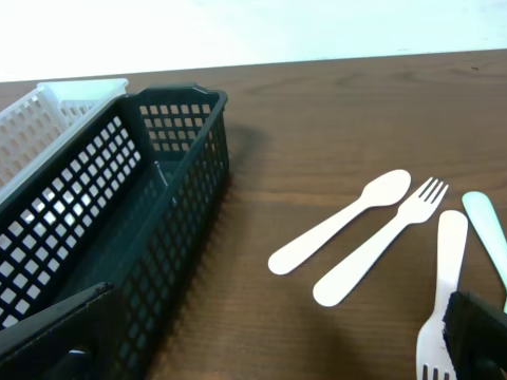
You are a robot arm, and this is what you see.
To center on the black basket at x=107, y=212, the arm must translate left.
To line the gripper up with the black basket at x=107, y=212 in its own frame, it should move 0.174 m to the left and 0.090 m down.
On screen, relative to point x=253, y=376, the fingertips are higher.
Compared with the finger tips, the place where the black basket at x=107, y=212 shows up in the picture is higher.
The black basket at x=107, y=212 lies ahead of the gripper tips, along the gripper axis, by 0.223 m.
